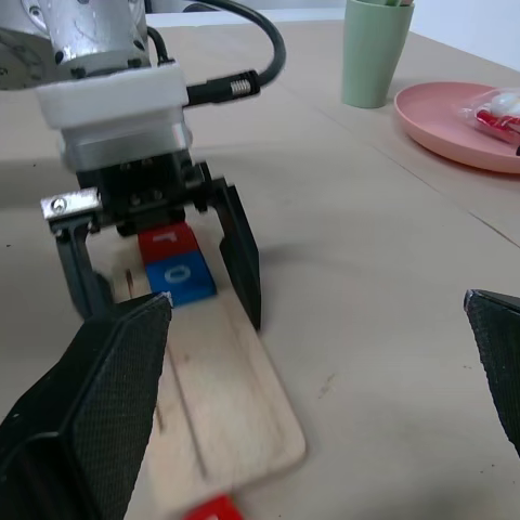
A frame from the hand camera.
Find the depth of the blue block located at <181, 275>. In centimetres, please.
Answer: approx. 23.4 cm
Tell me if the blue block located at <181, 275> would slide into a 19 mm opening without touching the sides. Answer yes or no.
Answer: no
